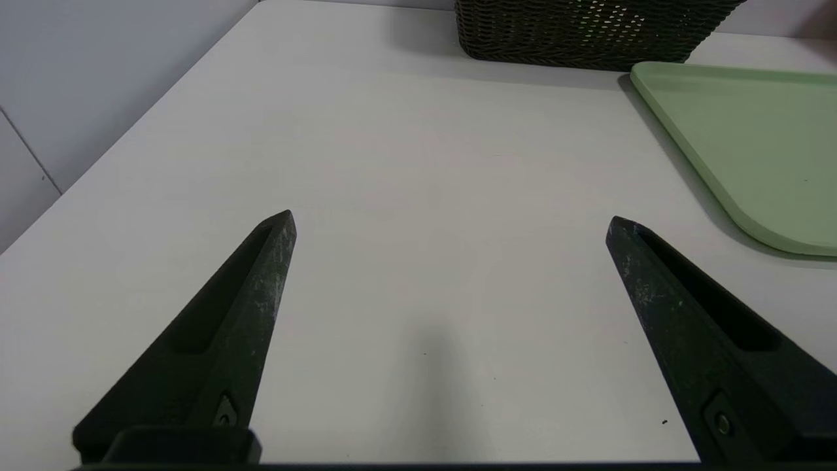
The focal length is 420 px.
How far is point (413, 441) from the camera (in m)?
0.167
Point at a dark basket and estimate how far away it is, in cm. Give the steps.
Pixel: (605, 34)
Opposite edges: (458, 35), (707, 35)
Size in the image = 707 − 458 = 249 px
Real size ≈ 24.1 cm
Depth = focal length × real size / size in the image = 420 × 24.1 / 249 = 40.7 cm
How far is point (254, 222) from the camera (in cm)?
25.1
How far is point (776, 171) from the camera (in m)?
0.317
